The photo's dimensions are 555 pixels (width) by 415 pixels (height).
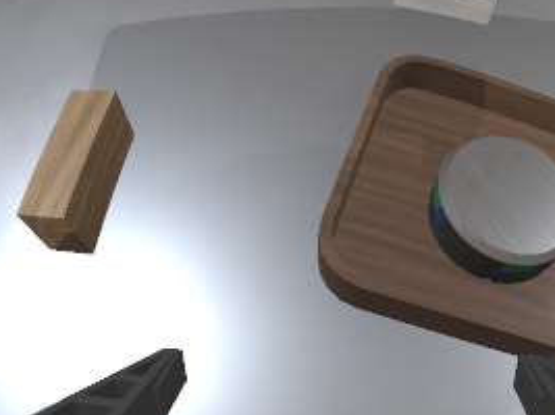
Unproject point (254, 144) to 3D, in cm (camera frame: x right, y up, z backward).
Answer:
(-1.5, 4.1, -31.8)

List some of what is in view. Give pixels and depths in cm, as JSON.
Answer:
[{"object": "can", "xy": [501, 210], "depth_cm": 24.1}, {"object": "block", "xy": [77, 173], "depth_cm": 26.0}]

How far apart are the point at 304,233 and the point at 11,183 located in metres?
0.21

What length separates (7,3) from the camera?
44.3 cm

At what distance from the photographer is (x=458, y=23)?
37.7 centimetres

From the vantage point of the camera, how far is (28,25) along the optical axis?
41.5 centimetres

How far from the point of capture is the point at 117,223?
294mm

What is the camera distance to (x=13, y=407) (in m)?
0.24

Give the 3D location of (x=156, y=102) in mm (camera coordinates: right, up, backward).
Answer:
(-86, 75, -343)

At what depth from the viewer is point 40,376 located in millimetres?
250

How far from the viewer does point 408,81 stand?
328mm

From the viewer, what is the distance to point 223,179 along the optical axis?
30.5cm
